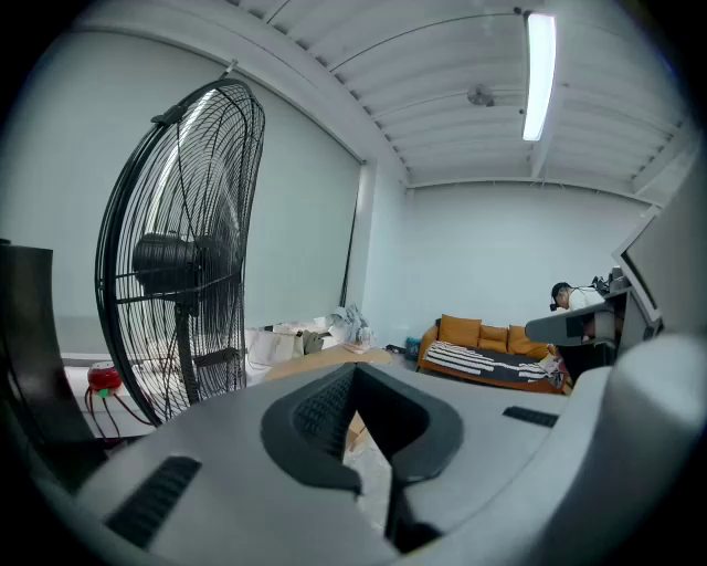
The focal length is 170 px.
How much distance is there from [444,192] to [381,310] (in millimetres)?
2080

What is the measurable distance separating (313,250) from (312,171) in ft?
2.369

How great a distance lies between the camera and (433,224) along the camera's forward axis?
235.1cm

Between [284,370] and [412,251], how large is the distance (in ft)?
7.667

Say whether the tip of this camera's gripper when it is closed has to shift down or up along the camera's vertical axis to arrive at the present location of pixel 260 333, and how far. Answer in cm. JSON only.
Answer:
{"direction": "down", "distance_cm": 30.3}

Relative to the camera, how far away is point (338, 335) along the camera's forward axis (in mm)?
1666

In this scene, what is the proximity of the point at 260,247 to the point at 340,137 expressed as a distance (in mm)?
1454

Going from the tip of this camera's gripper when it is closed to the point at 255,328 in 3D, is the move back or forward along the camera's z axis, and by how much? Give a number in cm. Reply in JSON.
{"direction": "forward", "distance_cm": 96.3}

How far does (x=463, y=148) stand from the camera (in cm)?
153.1

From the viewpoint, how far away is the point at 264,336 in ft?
3.423

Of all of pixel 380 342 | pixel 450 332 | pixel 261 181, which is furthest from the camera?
pixel 380 342

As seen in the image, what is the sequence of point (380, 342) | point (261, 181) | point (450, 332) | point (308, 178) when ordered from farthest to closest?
point (380, 342) > point (450, 332) > point (308, 178) > point (261, 181)

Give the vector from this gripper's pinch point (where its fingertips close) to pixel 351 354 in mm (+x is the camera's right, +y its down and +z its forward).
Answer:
(-15, 533, 1181)

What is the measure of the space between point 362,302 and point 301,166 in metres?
1.450

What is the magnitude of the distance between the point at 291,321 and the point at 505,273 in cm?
261.4

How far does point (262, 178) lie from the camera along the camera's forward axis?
0.986m

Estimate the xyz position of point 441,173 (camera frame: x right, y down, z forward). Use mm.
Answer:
(1381, -1704, 2156)

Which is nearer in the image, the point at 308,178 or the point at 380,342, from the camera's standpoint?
the point at 308,178

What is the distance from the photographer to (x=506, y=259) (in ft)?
5.739

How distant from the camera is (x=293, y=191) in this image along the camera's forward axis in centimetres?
121.4

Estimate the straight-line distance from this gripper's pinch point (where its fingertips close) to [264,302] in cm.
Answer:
122.9

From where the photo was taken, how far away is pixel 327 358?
3.808ft

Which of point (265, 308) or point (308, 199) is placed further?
point (308, 199)

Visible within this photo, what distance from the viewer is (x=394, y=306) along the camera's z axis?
2.611m

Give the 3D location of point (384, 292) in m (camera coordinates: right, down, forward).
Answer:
(0.435, 0.140, 2.230)

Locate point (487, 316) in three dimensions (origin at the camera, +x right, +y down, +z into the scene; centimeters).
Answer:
(180.2, 46.4, 185.4)
